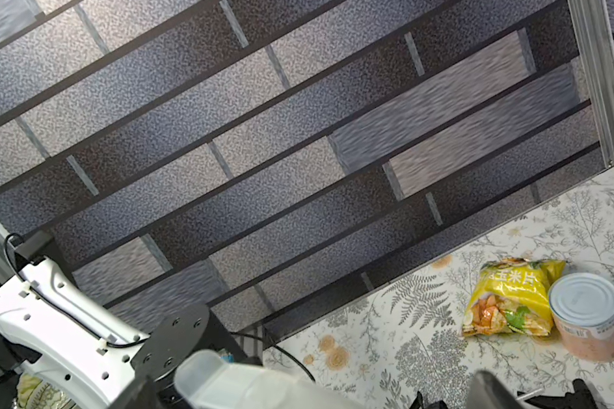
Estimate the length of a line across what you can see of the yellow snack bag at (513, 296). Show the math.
Real size ≈ 9.6 cm
Edges: (511, 332), (516, 258)
Size in the image = sqrt((516 - 511)^2 + (332 - 258)^2) = 74 px
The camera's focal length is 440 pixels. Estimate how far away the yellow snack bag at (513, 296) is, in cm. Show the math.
Distance from the camera = focal length * real size / size in the image = 440 * 9.6 / 74 = 57.1 cm
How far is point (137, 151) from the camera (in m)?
0.69
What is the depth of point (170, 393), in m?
0.28
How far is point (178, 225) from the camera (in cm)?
74.7
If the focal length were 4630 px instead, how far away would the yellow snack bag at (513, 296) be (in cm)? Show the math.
Distance from the camera = focal length * real size / size in the image = 4630 * 9.6 / 74 = 600.6 cm
